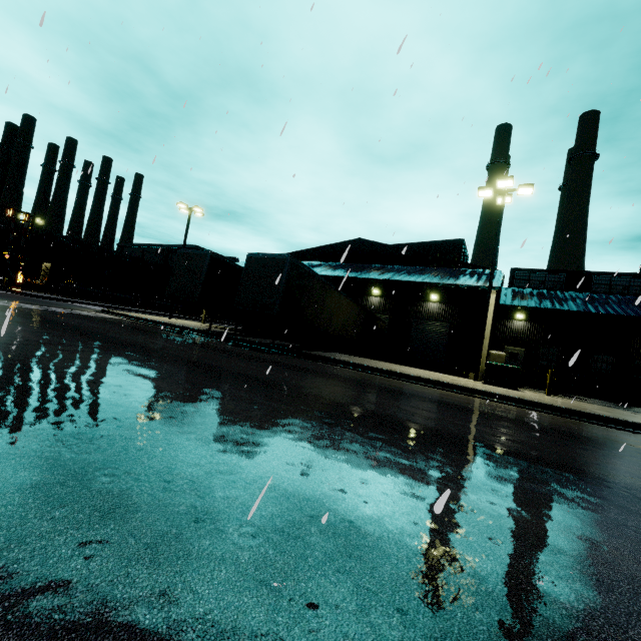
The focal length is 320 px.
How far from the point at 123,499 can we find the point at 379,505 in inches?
75.2

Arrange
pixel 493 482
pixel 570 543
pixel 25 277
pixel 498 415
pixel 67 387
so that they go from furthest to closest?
1. pixel 25 277
2. pixel 498 415
3. pixel 67 387
4. pixel 493 482
5. pixel 570 543

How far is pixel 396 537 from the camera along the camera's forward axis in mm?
2256

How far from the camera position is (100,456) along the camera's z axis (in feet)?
8.79

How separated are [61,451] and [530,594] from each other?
3.52 meters

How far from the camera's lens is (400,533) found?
231 centimetres

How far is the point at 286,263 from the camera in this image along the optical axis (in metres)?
14.6

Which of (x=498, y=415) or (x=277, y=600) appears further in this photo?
(x=498, y=415)

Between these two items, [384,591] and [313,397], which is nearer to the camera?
[384,591]

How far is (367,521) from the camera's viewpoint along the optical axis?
239 cm

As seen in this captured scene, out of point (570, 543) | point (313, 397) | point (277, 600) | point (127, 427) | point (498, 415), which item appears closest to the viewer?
point (277, 600)

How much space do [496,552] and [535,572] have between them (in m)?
0.23

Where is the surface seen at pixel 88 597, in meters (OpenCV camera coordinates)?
(-1.03, 1.23, 1.42)

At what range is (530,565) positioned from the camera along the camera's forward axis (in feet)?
7.22

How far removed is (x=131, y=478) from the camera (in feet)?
7.97

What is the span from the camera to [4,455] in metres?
2.44

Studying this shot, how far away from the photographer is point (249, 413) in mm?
4672

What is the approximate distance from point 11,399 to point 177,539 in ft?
10.5

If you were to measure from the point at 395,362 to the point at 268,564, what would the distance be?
26.3 m

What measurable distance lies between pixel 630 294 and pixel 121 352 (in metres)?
36.9

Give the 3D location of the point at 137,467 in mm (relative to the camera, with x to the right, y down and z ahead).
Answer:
(-1485, 1192, 2604)

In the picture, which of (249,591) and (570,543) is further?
(570,543)

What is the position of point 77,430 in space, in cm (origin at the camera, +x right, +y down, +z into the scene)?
(-235, 106, 310)
